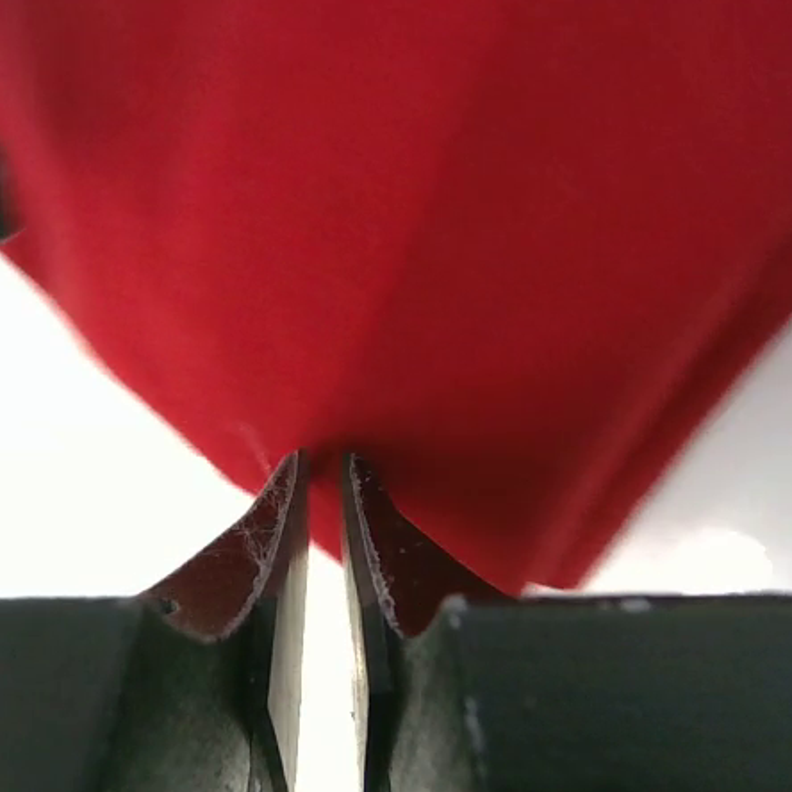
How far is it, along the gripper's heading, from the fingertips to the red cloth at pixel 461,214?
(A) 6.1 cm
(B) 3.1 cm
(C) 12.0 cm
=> (B) 3.1 cm
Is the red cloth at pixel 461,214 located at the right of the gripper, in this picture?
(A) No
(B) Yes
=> (B) Yes
